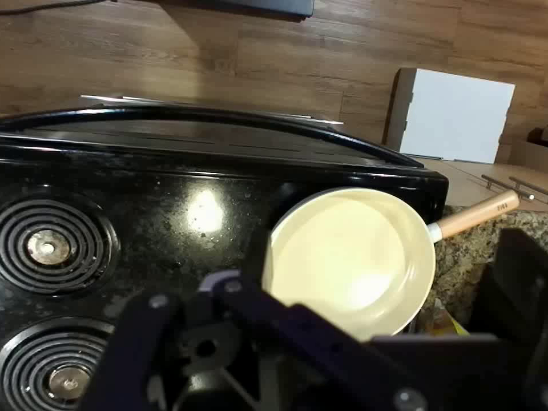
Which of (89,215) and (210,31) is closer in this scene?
(89,215)

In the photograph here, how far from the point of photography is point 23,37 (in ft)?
4.797

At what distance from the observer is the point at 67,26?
147.1cm

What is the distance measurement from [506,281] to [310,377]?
102 mm

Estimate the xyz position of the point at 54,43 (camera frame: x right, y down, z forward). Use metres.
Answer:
(-0.735, -0.546, 1.482)

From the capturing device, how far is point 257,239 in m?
0.148

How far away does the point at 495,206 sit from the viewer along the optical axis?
0.714 meters

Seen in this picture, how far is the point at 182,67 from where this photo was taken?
1584 mm

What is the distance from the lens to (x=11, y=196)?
23.88 inches

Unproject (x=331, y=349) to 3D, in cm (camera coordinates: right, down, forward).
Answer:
(1.2, 2.9, 8.4)

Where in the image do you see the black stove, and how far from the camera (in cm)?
[170,229], 66.0 cm

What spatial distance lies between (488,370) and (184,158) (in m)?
0.588

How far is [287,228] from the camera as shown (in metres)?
0.672

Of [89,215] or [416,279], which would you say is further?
[416,279]

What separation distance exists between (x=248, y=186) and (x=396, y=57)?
1315mm

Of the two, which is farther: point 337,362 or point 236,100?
point 236,100

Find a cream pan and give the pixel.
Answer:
[346,251]

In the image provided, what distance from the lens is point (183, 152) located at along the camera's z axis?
642 millimetres

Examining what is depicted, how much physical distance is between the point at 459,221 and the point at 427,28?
1280 millimetres
